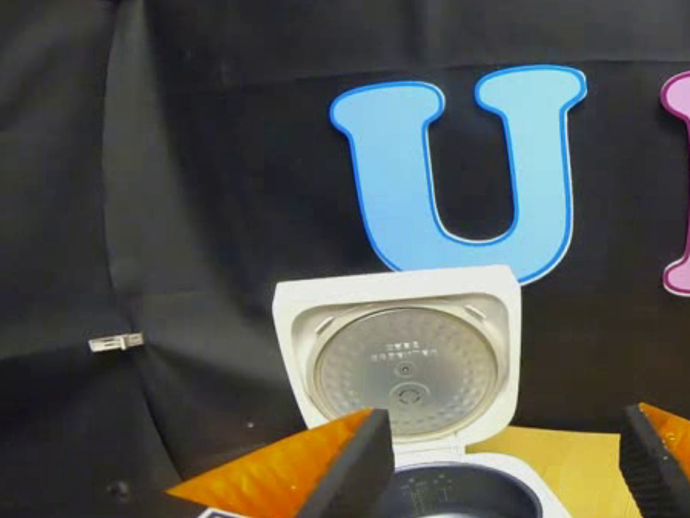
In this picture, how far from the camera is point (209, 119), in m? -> 0.803 meters
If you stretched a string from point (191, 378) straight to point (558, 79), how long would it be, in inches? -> 34.0 inches
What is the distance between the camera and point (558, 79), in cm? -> 47.9 centimeters
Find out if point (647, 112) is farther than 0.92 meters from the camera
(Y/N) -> N
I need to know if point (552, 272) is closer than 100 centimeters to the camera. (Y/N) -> Y
